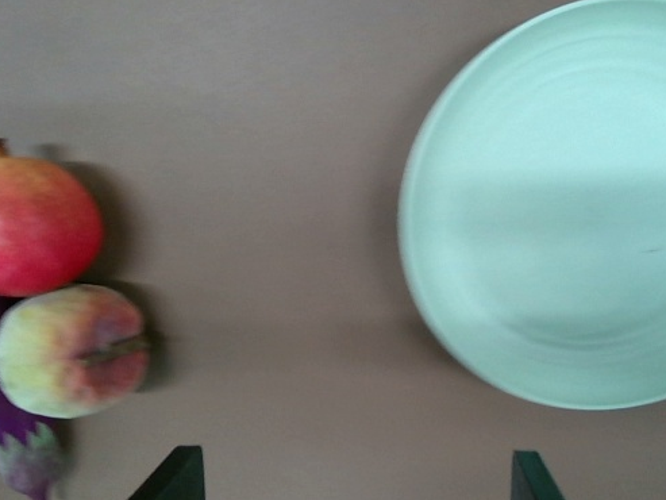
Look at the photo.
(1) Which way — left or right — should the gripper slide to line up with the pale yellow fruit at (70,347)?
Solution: Left.
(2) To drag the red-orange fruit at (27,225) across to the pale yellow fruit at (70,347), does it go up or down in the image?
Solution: Down.
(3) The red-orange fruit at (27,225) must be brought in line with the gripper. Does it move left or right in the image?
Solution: Right.
